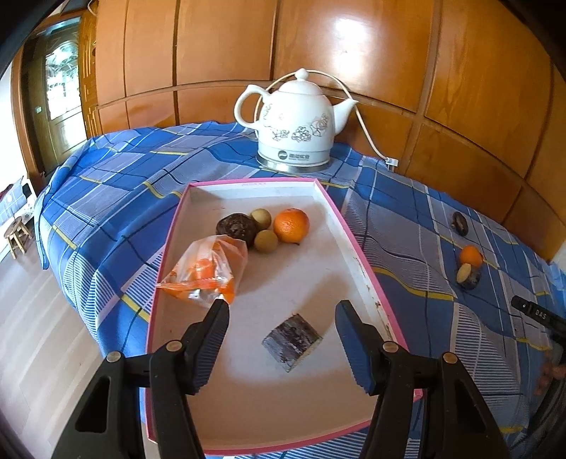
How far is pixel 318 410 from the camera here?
0.124 meters

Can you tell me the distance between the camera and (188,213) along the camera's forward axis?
26.3cm

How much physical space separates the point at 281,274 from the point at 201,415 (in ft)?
0.488

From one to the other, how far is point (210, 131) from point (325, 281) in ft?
1.899

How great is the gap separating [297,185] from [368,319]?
0.207m

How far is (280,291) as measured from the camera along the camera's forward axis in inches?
7.82

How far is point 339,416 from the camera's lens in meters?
0.119

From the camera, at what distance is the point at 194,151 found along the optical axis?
0.383m

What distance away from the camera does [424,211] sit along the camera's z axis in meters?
0.346

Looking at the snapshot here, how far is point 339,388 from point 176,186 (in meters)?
0.362

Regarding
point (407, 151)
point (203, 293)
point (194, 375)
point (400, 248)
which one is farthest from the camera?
point (407, 151)

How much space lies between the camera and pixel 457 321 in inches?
7.00

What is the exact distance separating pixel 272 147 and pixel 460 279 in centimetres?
37.5

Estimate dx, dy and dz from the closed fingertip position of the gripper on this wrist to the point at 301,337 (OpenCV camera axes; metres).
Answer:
(0.013, 0.025, 0.002)

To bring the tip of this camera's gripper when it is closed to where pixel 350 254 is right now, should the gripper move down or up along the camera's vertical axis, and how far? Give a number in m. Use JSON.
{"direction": "up", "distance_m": 0.027}

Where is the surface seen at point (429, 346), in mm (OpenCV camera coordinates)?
(143, 97, 158)

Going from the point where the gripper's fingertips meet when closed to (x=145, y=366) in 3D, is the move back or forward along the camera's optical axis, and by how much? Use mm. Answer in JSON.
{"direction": "back", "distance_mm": 68}

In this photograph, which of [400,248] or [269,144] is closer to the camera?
[400,248]

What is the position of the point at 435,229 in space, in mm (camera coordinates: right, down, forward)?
(269, -30, 311)

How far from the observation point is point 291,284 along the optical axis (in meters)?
0.205

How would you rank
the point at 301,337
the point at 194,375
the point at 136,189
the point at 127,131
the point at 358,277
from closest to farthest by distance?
the point at 194,375
the point at 301,337
the point at 358,277
the point at 136,189
the point at 127,131

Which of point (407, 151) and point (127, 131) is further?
point (127, 131)

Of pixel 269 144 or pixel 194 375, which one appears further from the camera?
pixel 269 144

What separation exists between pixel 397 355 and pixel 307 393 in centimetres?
9.8

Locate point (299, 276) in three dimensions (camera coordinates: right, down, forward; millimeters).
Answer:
(18, 30, 212)

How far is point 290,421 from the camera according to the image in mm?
117

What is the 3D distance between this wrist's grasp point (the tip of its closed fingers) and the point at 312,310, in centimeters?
6.6
